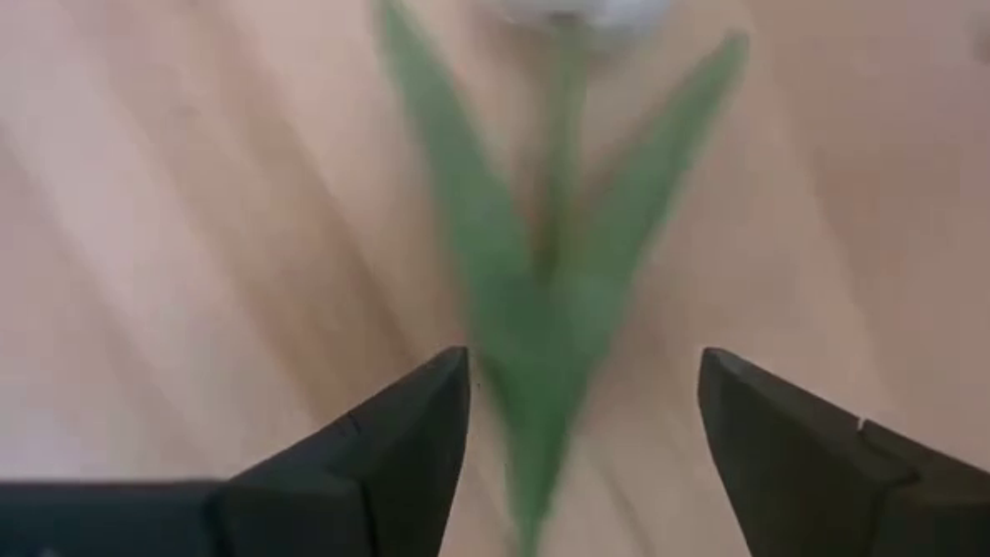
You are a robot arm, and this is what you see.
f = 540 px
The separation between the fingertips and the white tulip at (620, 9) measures 73 mm.
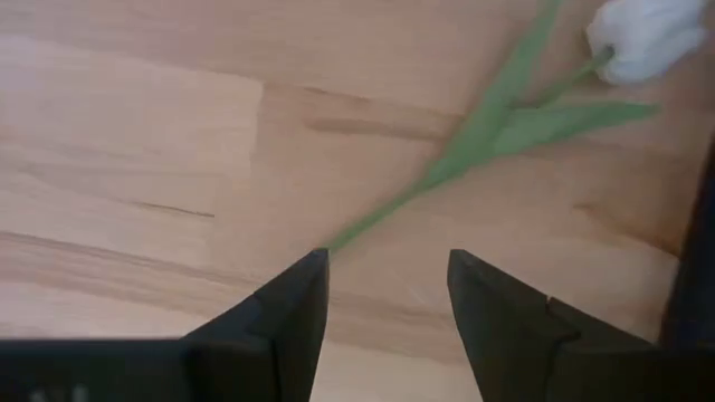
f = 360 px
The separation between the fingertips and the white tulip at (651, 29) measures 145 mm.
